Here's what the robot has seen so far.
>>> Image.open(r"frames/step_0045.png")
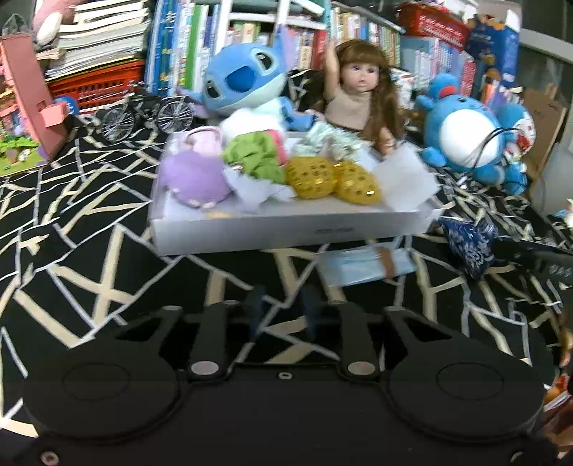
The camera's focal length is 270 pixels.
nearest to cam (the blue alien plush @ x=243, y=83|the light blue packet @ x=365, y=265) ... The light blue packet.
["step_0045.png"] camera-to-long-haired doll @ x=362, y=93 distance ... 44.6 centimeters.
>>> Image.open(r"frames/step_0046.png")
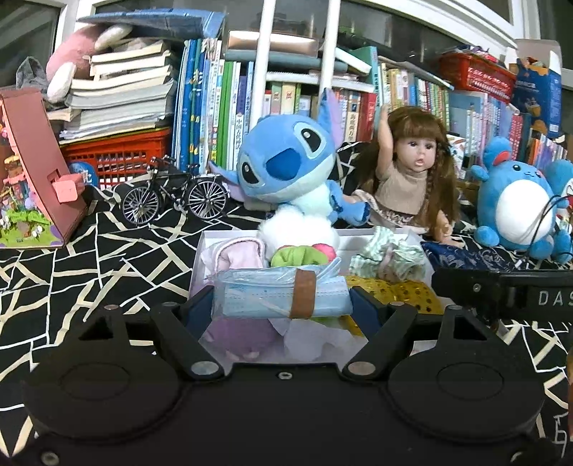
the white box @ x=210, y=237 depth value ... 32.4 centimeters.
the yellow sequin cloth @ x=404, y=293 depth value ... 24.2 centimeters.
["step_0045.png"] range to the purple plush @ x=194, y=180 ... 24.5 centimeters.
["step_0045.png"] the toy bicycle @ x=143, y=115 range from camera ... 41.0 centimeters.
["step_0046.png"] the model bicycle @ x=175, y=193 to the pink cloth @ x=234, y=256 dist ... 22.1 centimeters.
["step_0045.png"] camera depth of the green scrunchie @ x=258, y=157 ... 28.4 centimeters.
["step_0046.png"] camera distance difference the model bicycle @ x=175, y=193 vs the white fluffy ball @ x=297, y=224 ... 11.3 centimeters.
